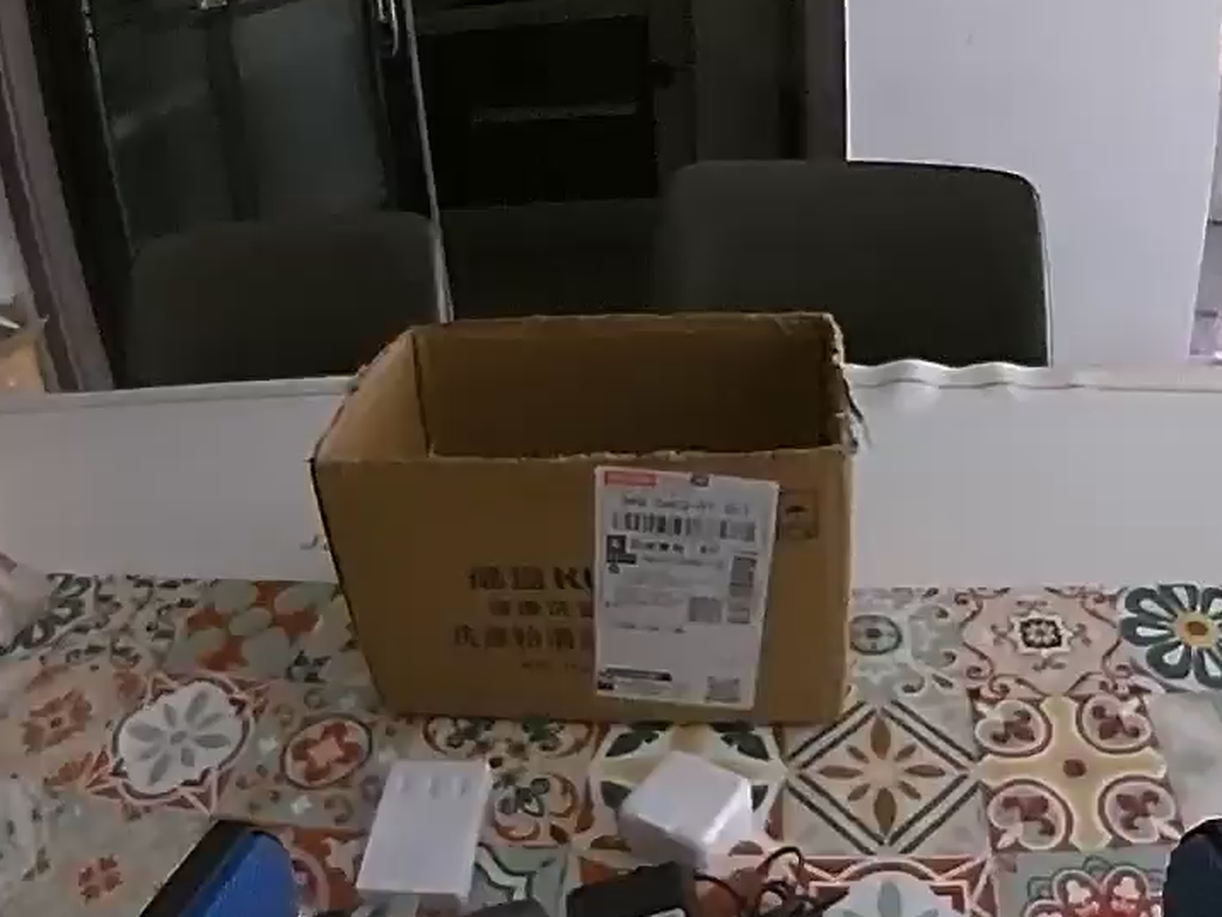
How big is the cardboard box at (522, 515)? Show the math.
True size ~ 22.7 cm
Edges: (321, 513), (850, 519)
Size in pixels = sqrt((850 - 321)**2 + (519 - 513)**2) = 529 px
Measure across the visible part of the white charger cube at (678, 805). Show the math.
True size ~ 4.8 cm
Edges: (647, 777), (730, 851)
Size in pixels = sqrt((730 - 647)**2 + (851 - 777)**2) = 111 px
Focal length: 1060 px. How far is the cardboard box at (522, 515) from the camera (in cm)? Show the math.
Distance = focal length * true size / size in pixels = 1060 * 22.7 / 529 = 45.5 cm
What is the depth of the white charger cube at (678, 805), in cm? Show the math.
Distance = focal length * true size / size in pixels = 1060 * 4.8 / 111 = 45.8 cm
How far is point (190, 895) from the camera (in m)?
0.086
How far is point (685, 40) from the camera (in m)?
1.698
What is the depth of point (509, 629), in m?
0.466
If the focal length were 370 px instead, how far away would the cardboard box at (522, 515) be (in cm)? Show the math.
Distance = focal length * true size / size in pixels = 370 * 22.7 / 529 = 15.9 cm
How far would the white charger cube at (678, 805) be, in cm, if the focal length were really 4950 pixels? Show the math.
Distance = focal length * true size / size in pixels = 4950 * 4.8 / 111 = 214.1 cm
